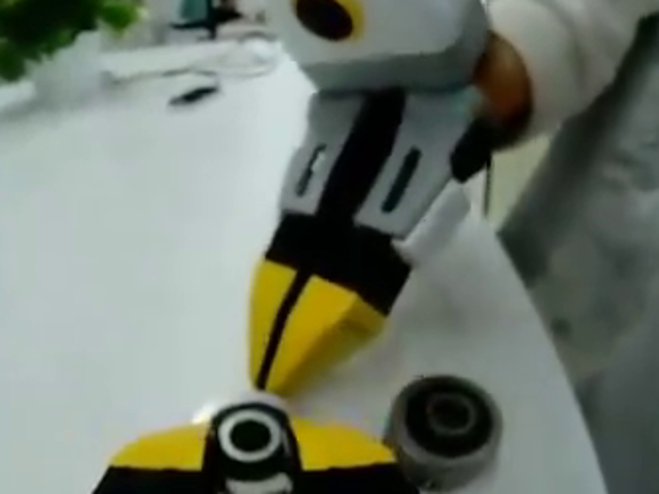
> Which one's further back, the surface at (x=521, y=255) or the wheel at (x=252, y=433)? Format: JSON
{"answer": "surface at (x=521, y=255)"}
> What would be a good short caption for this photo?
Handheld yellow-tipped gripper over a white table
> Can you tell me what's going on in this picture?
A person's hand holds a grey, black and yellow gripper-like device with its pointed yellow tip down over a white table, near a round grey and black ringed part, with another yellow and black device at the bottom edge and a green plant in the background.
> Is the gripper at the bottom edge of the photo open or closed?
I can't tell for sure, because only part of it is in view.
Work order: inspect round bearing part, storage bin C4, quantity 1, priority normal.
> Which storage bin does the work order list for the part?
Bin C4
